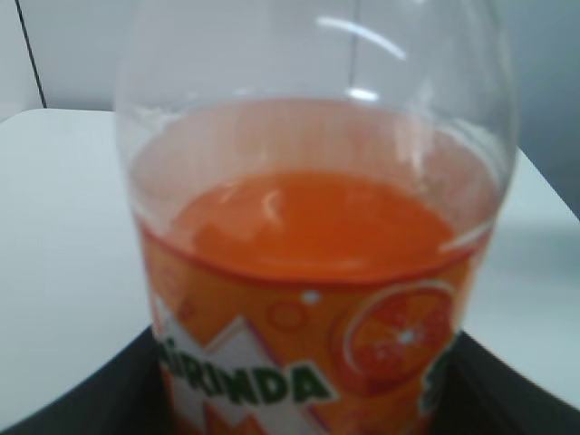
Hey, which is nearer the camera, point (43, 212) or point (381, 395)? Answer: Point (381, 395).
How do point (79, 47) and point (231, 23) compare, which is closer to the camera? Answer: Point (231, 23).
Could you estimate how far point (107, 21) is from the camera? Give it in inches. Answer: 18.1 in.
How far is point (573, 102) from where the picture was taken? Give it in inches. Answer: 17.6 in.
